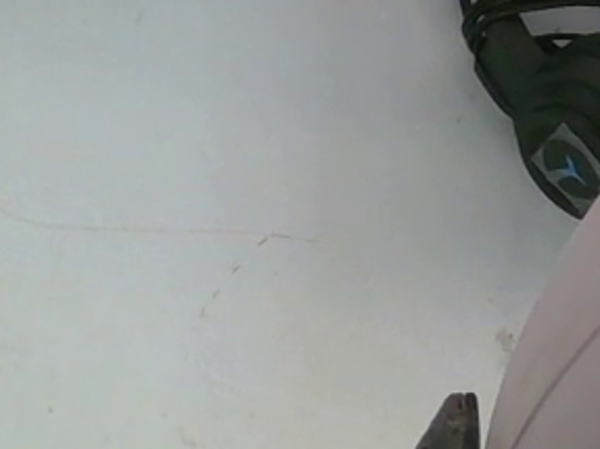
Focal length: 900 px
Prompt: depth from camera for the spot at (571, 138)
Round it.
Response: about 43 centimetres

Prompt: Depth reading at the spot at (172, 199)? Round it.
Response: about 47 centimetres

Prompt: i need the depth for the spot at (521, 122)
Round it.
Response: about 46 centimetres

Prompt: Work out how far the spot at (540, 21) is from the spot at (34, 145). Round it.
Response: about 26 centimetres

